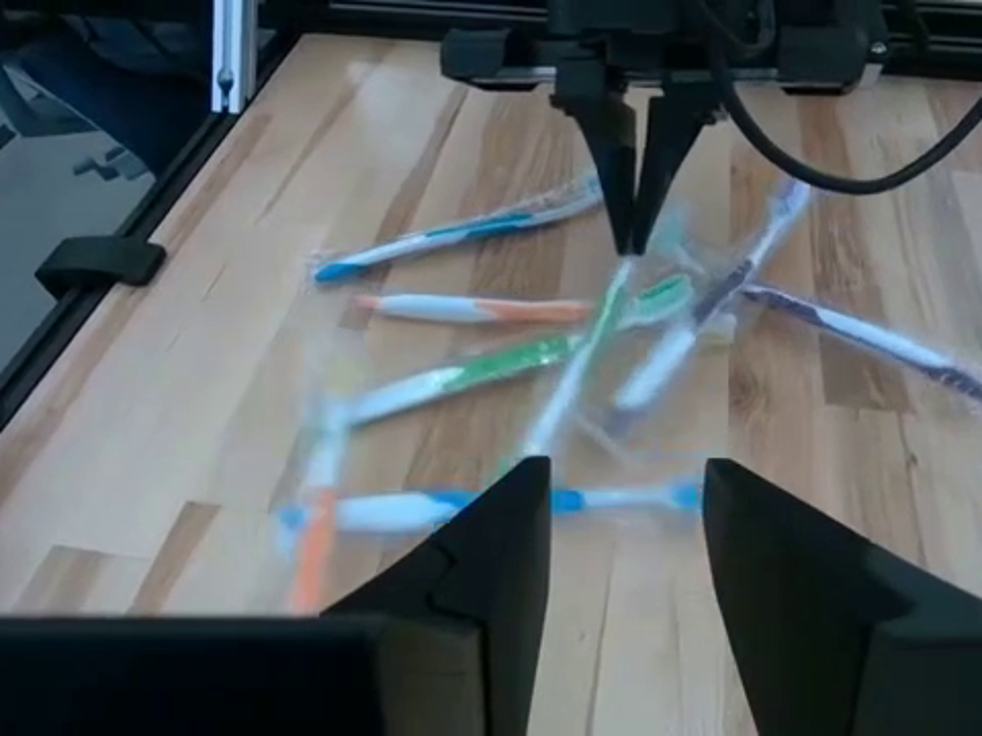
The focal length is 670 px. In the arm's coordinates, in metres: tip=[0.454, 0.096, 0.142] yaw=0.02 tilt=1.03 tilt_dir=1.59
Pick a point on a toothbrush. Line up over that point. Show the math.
Toothbrush: pixel (876, 338)
Going straight down, the gripper lands at: (599, 698)
Error right in the image ≈ 0.138 m
Error up in the image ≈ 0.155 m
Image right, in the arm's axes = (cos(yaw), sin(yaw)) = (cos(0.02), sin(0.02)) = (1.000, 0.020)
Image up, in the arm's axes = (-sin(yaw), cos(yaw)) = (-0.020, 1.000)
Move = error right × image right + error up × image up = 0.138 × (1.000, 0.020) + 0.155 × (-0.020, 1.000) = (0.135, 0.158) m
Goal = tip + move = (0.454, 0.096) + (0.135, 0.158) = (0.589, 0.254) m
Length of the move = √(0.135² + 0.158²) = 0.208 m
Lined up before the move (within 0.02 m)? 0.208 ≥ 0.02, so no
